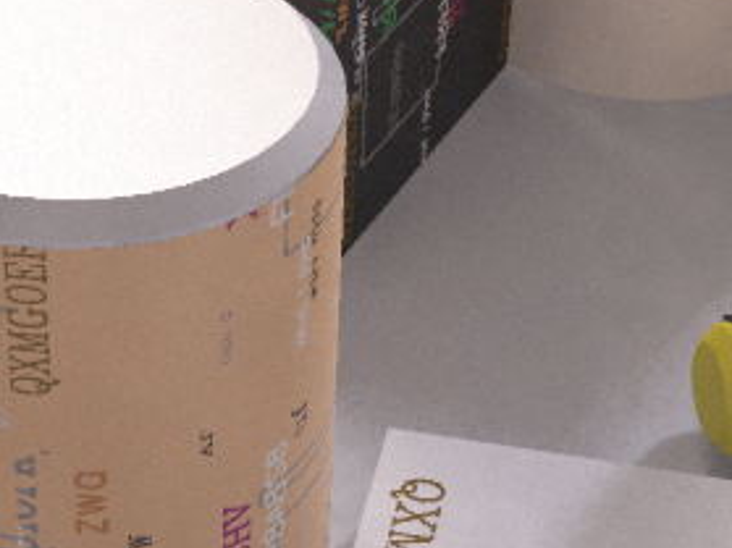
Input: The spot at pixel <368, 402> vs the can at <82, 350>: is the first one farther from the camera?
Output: yes
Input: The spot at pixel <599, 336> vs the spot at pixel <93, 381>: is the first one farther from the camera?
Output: yes
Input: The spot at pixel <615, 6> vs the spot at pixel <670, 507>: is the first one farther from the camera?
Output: yes
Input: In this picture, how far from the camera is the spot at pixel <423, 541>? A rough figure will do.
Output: about 17 inches
